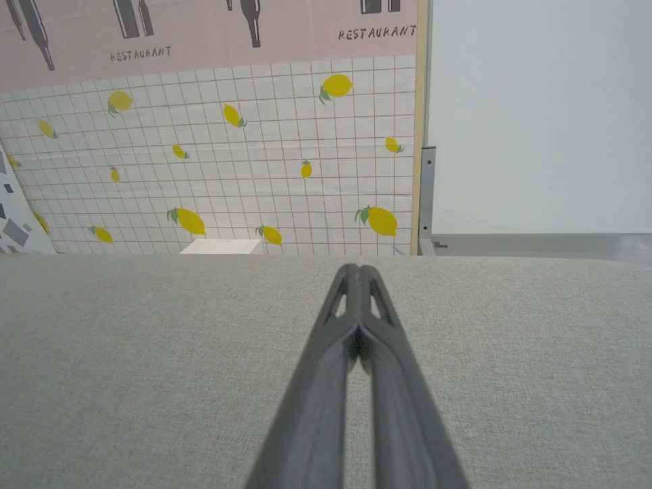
Is point (261, 267) or is point (388, 143) the farther one from the camera?
[A] point (388, 143) [B] point (261, 267)
[A] point (388, 143)
Checking: how far is point (7, 405) from my camera right now?
[A] 27.1cm [B] 52.7cm
[A] 27.1cm
please estimate depth for point (197, 212)
[A] 50.2cm [B] 103.6cm
[B] 103.6cm
How far is point (261, 267) to point (197, 212)?
[A] 67.5cm [B] 39.0cm
[A] 67.5cm
Is point (420, 318) less than 80cm from the camera?
[A] Yes [B] No
[A] Yes
Looking at this photo, what's the depth of point (127, 22)?
[A] 82.3cm [B] 135.6cm
[A] 82.3cm
What distance separates point (13, 104) from the camera?
[A] 145.2cm [B] 98.2cm
[B] 98.2cm
